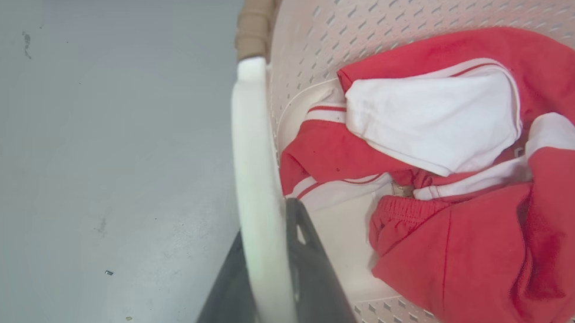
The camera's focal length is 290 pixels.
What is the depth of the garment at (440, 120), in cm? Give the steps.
Real size ≈ 14.4 cm
Edge pixels: (358, 135), (518, 107)
Size in the image = sqrt((518 - 358)^2 + (135 - 107)^2) = 162 px
Distance = focal length * real size / size in the image = 290 * 14.4 / 162 = 25.8 cm
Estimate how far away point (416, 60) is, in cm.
25.5
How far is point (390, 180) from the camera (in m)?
0.301
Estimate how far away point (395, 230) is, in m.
0.279
